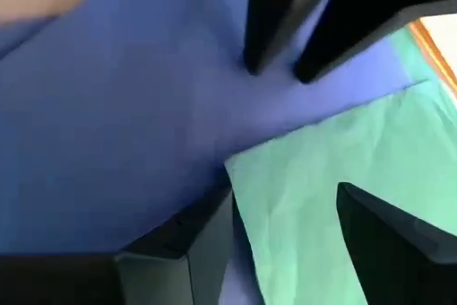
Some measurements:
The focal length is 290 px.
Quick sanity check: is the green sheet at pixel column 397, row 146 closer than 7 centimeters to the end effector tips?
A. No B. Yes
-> A
